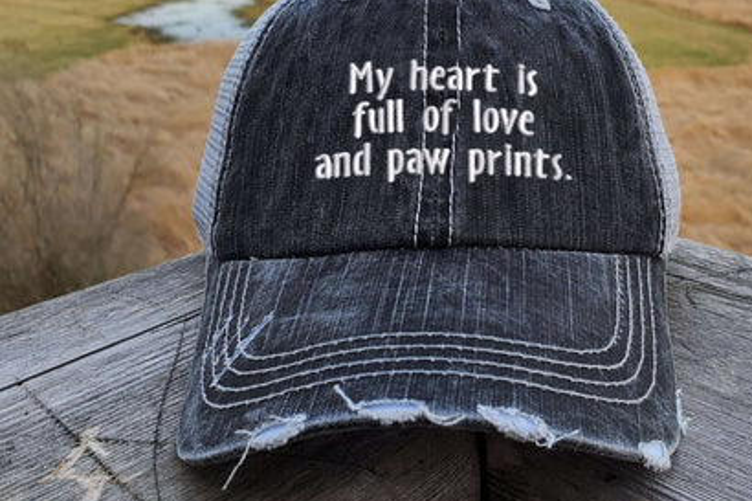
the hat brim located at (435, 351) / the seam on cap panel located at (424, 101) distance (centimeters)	10.3
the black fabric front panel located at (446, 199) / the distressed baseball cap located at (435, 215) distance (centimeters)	0.7
